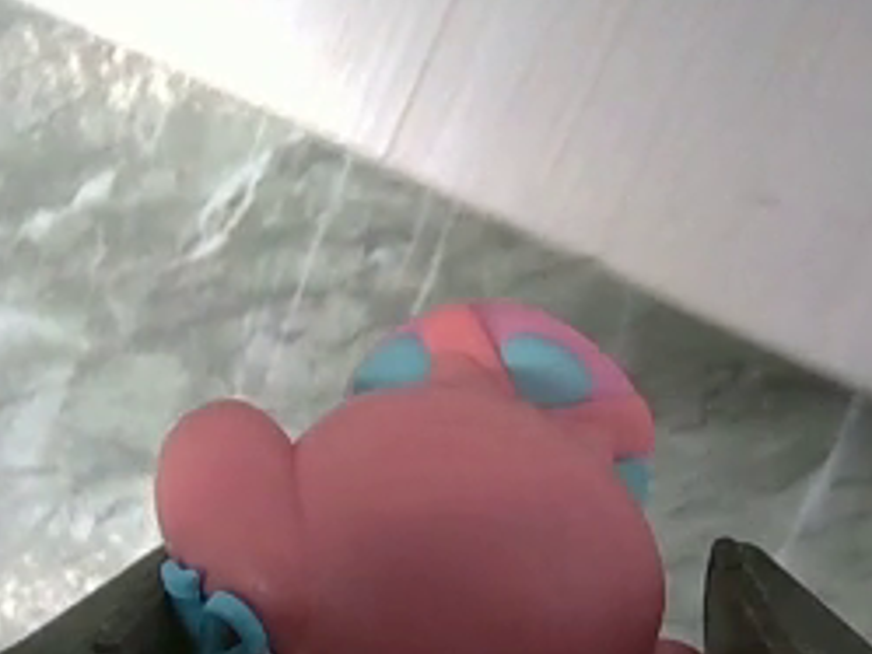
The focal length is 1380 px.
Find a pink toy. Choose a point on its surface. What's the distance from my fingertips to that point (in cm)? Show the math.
Where the fingertips would meet: at (463, 572), depth ~ 14.9 cm
Pink toy: at (411, 585), depth ~ 11.8 cm
Ahead = object depth - fingertip depth = 11.8 - 14.9 = -3.1 cm
Right of the fingertips ~ -0.3 cm
Down from the fingertips ~ -0.3 cm
Straight-line distance = sqrt(ahead**2 + right**2 + down**2) = sqrt((-3.1)**2 + (-0.3)**2 + (-0.3)**2) = 3.1 cm
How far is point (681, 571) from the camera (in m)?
0.24
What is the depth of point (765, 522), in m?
0.24
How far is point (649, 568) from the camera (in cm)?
12.7
